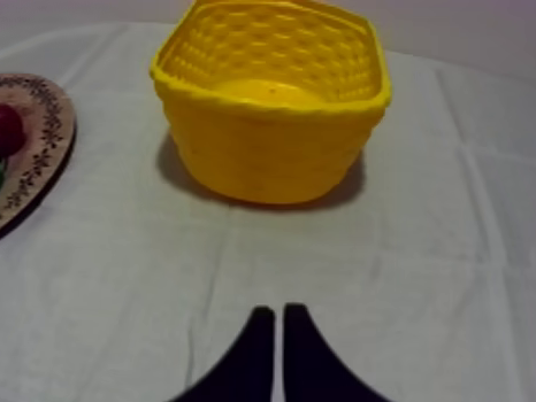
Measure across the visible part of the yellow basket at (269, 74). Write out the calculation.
Physical size ≈ 15.9 cm
Opposite edges: (162, 101), (389, 101)
Apparent size = 389 - 162 = 227 px
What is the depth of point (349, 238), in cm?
35.1
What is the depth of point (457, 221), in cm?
38.2
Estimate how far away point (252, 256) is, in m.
0.326
